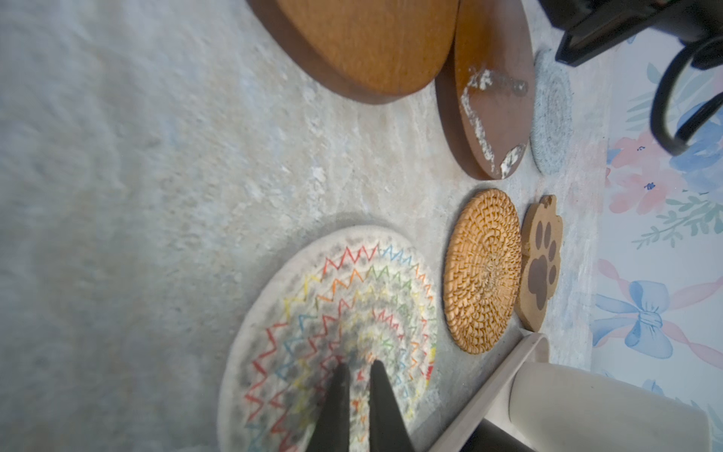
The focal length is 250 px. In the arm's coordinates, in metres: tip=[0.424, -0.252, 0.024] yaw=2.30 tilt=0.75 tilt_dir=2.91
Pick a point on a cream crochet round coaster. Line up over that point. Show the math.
Cream crochet round coaster: pixel (332, 298)
Going straight down, the gripper lands at: (336, 364)
Offset right in the image: about -0.007 m
Offset up in the image: about 0.029 m
Image right, in the arm's axes = (cos(yaw), sin(yaw)) = (cos(2.30), sin(2.30)) = (-0.666, 0.746)
Image up, in the arm's axes = (-sin(yaw), cos(yaw)) = (-0.746, -0.666)
Move = offset right * image right + offset up * image up = -0.007 * (-0.666, 0.746) + 0.029 * (-0.746, -0.666) = (-0.017, -0.025) m
Goal = tip + move = (0.424, -0.252) + (-0.017, -0.025) = (0.407, -0.277) m
Length of the move = sqrt((-0.017)^2 + (-0.025)^2) = 0.030 m
Already lined up (within 0.02 m)? 0.030 >= 0.02, so no
